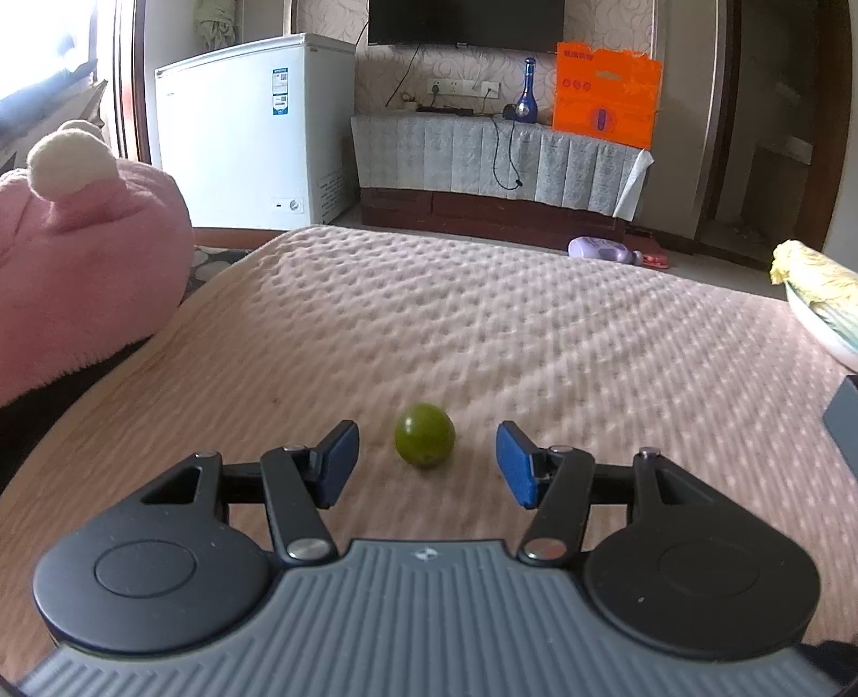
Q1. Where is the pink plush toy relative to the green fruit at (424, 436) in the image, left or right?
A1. left

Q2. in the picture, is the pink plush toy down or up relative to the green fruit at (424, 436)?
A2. up

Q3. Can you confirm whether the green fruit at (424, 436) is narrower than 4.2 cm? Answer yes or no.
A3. yes

